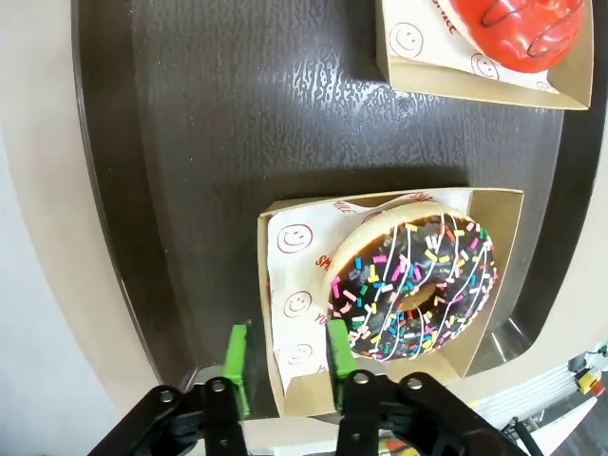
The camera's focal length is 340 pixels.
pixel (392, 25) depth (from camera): 13.1 cm
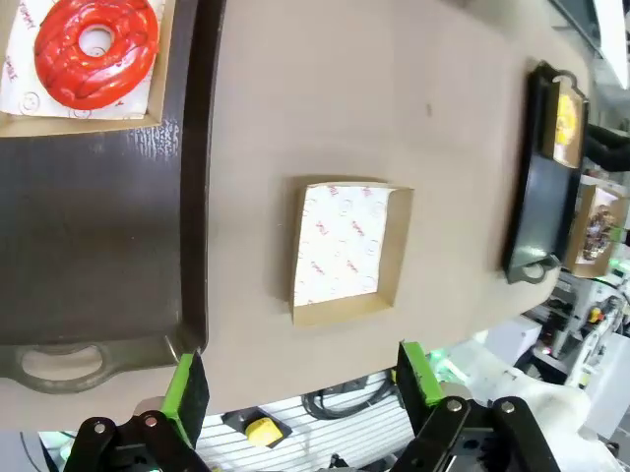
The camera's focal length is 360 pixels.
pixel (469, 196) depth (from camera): 45.8 cm
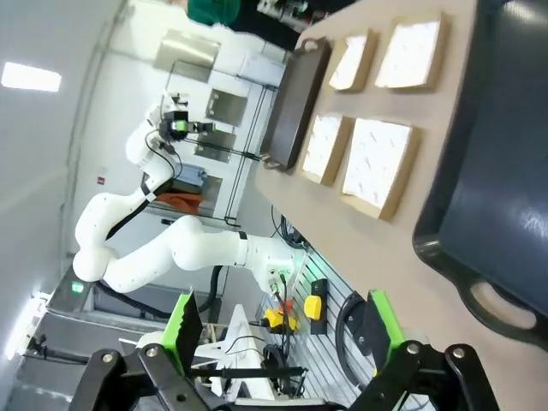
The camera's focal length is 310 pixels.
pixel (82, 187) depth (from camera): 371.8 cm
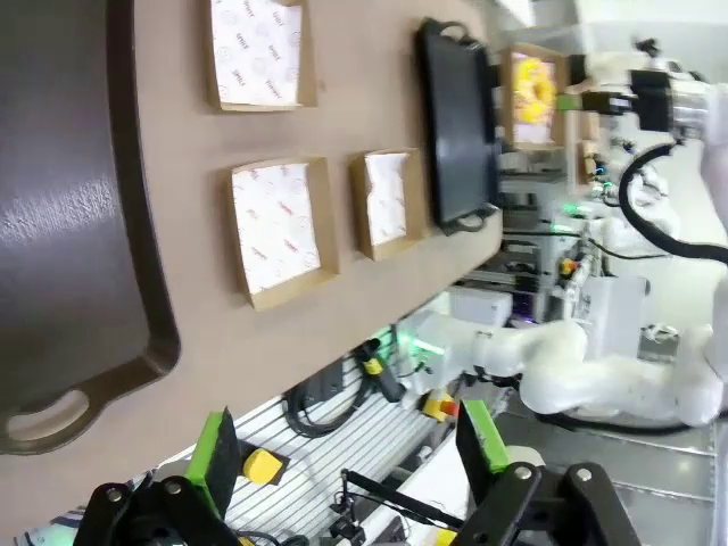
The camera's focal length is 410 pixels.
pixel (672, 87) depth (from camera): 39.4 cm
